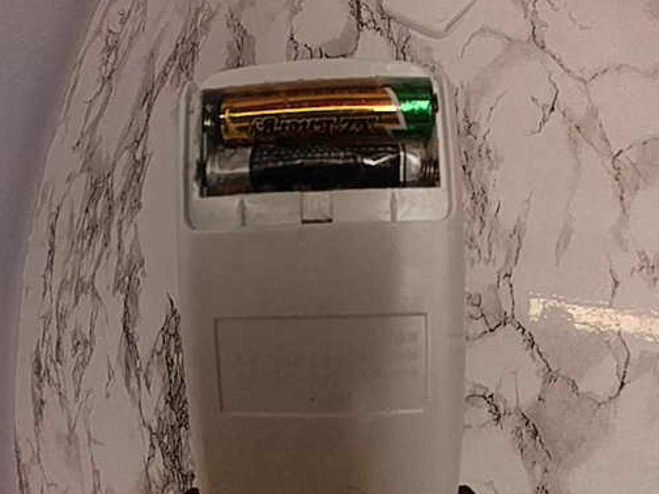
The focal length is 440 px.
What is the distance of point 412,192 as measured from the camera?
0.261 feet

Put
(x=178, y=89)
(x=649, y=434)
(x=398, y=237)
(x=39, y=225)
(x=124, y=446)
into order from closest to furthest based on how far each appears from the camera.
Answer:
(x=398, y=237), (x=649, y=434), (x=124, y=446), (x=178, y=89), (x=39, y=225)

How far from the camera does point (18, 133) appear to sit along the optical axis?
1.426ft

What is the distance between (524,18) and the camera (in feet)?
0.66

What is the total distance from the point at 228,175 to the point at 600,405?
174 mm

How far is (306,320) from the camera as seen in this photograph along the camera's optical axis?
0.08m

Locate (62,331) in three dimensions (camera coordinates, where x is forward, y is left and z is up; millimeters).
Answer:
(362, 254, -76)

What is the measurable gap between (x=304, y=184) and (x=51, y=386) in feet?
1.36

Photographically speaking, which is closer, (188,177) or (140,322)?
(188,177)

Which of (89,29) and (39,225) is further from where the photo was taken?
(89,29)

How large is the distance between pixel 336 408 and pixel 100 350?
1.042 ft

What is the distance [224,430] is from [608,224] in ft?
0.58

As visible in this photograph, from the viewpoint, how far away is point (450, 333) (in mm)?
76

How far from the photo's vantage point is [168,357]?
0.922ft

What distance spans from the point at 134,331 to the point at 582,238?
11.68 inches

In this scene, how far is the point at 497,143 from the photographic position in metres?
0.20

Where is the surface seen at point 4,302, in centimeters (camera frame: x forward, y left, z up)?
(43.4, 39.5, -6.0)

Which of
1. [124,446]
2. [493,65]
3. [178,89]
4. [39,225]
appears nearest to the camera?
[493,65]

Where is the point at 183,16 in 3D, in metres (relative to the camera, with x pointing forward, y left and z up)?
(0.349, 0.130, 0.210)

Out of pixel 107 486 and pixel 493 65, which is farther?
pixel 107 486

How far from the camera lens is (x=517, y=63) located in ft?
0.66

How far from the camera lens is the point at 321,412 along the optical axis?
7.5 centimetres

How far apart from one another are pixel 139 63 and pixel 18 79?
207 millimetres
